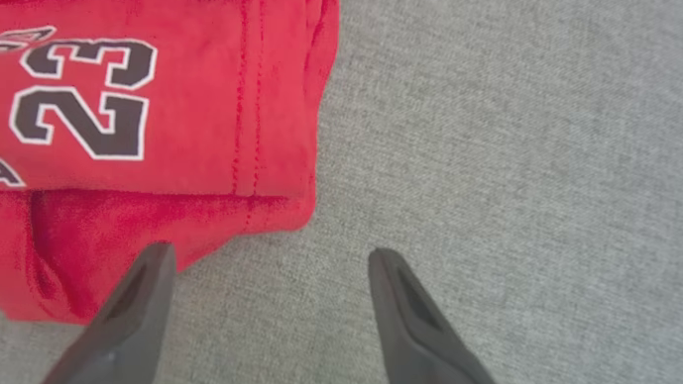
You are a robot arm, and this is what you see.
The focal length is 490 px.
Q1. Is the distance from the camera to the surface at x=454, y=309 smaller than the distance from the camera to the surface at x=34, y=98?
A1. no

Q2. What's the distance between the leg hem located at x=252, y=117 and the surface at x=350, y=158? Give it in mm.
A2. 42

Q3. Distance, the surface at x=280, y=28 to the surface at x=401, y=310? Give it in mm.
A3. 83

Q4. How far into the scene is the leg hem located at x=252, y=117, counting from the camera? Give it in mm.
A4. 122

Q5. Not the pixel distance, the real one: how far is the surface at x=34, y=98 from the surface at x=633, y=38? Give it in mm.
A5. 190

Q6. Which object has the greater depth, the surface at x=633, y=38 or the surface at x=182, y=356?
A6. surface at x=633, y=38

